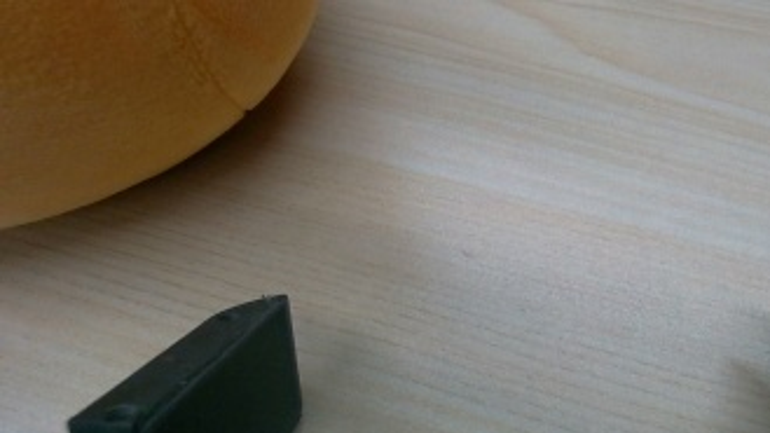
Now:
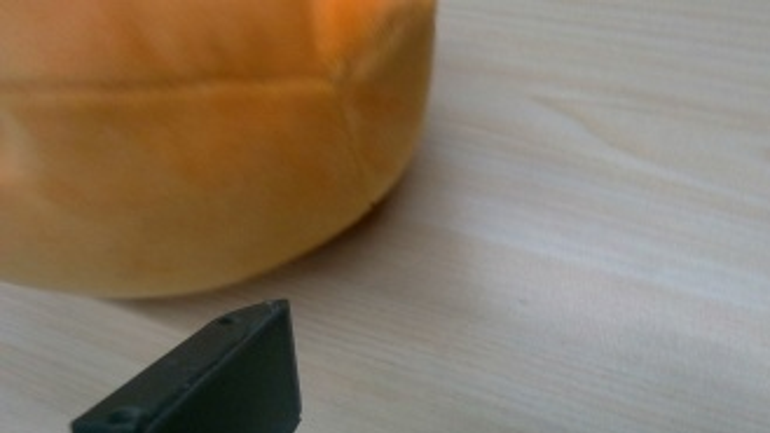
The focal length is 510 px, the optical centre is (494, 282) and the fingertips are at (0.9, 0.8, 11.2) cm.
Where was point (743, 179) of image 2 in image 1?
[758, 97]
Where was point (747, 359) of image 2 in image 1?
out of view
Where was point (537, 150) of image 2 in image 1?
[486, 59]
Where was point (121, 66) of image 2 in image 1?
out of view
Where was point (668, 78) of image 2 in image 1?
out of view
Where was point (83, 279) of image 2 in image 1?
out of view
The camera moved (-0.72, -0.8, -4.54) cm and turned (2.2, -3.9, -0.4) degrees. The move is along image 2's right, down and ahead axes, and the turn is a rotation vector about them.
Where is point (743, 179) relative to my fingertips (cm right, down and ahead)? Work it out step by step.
Match in image 1: (758, 97)
Lens distortion: small
Without the rotation = (758, 97) rotated by (-2.2, 3.9, 0.4) degrees = (801, 114)
Shift in y = 114 - 179 = -65 px
Pixels from centre = 114 - 282 = -168 px
Depth = (focal length * move down - pixels from centre * move ahead) / shift = (510 * (-0.8) - (-168) * (-4.54)) / (-65) = (-408 - 762.72) / (-65) = -1170.72 / (-65) = 18.0 cm
Right of the camera = (x - centre x) * depth / focal length = (743 - 494) * 18.0 / 510 = 8.8 cm
Down from the camera = (y - centre y) * depth / focal length = (179 - 282) * 18.0 / 510 = -3.6 cm
Offset = (right, down, depth) - fingertips = (8.8, -3.6, 18.0) - (0.9, 0.8, 11.2) = (7.9, -4.4, 6.8) cm
Between the fingers? no
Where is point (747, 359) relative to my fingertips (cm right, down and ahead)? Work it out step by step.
Match in image 1: out of view, so can't triangulate
Estimated depth ≈ 14.6 cm
Right of the camera = (x - centre x) * depth / focal length = (747 - 494) * 14.6 / 510 = 7.2 cm
Down from the camera = (y - centre y) * depth / focal length = (359 - 282) * 14.6 / 510 = 2.2 cm
Offset = (right, down, depth) - fingertips = (7.2, 2.2, 14.6) - (0.9, 0.8, 11.2) = (6.3, 1.4, 3.4) cm
Between the fingers? no
